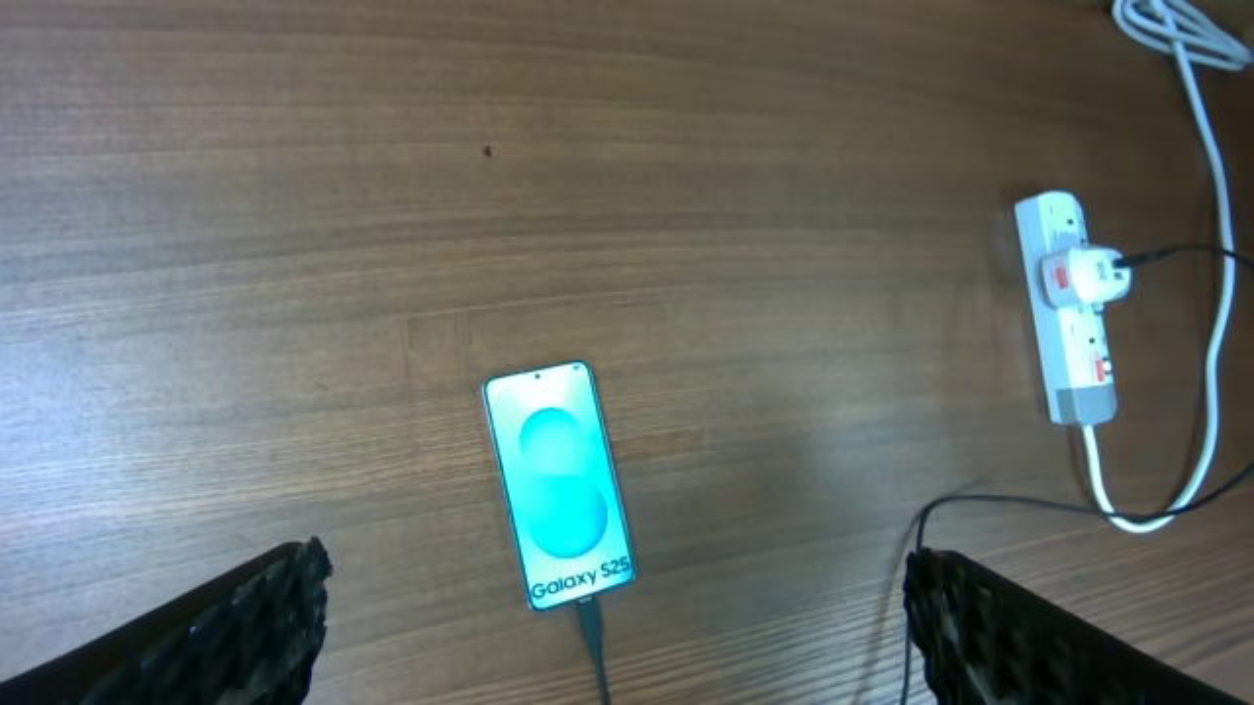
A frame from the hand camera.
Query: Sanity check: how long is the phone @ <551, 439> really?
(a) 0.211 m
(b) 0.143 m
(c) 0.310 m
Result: (b) 0.143 m
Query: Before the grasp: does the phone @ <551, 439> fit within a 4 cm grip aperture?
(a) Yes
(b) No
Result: (b) No
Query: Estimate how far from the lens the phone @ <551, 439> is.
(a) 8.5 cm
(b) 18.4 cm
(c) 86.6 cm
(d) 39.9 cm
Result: (d) 39.9 cm
